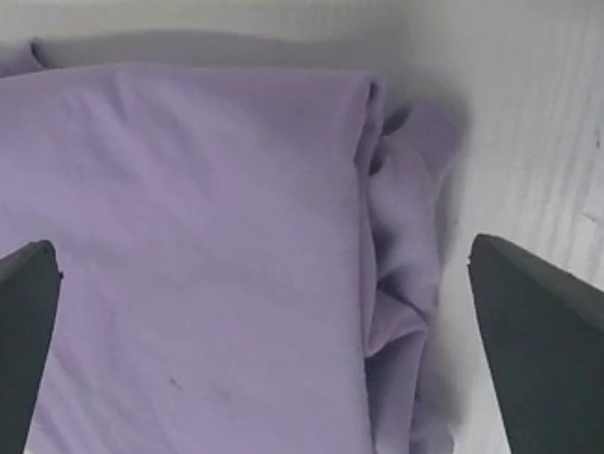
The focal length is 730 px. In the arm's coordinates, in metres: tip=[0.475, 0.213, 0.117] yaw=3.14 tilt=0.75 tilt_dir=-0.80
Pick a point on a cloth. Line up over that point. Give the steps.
Cloth: pixel (236, 216)
Going straight down, the gripper lands at: (406, 152)
Offset right in the image ≈ -0.050 m
Offset up in the image ≈ -0.027 m
Image right, in the arm's axes = (cos(yaw), sin(yaw)) = (cos(3.14), sin(3.14)) = (-1.000, 0.002)
Image up, in the arm's axes = (-sin(yaw), cos(yaw)) = (-0.002, -1.000)
Move = offset right × image right + offset up × image up = -0.050 × (-1.000, 0.002) + (-0.027) × (-0.002, -1.000) = (0.050, 0.027) m
Goal = tip + move = (0.475, 0.213) + (0.050, 0.027) = (0.525, 0.240) m
Distance to move = √(0.050² + 0.027²) = 0.057 m
Lined up already (within 0.02 m)? 0.057 ≥ 0.02, so no
